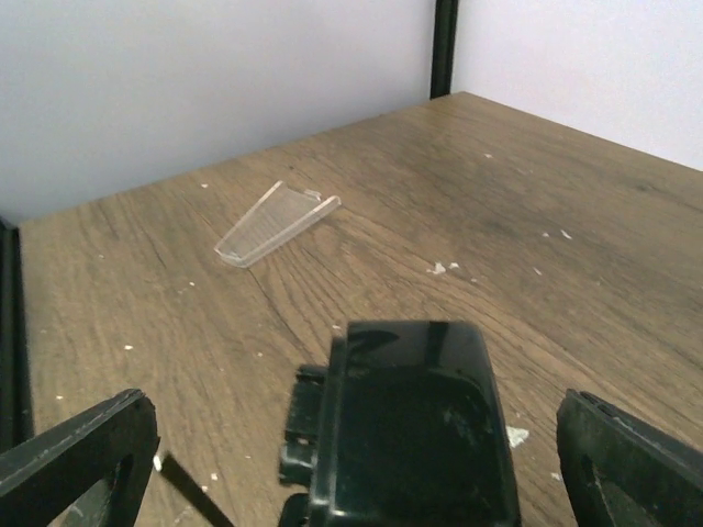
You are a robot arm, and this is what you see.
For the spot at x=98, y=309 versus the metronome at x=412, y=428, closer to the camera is the metronome at x=412, y=428.
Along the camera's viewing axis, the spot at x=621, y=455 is 7 cm out.
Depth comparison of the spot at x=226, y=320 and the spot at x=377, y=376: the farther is the spot at x=226, y=320.
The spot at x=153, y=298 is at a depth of 38 cm.
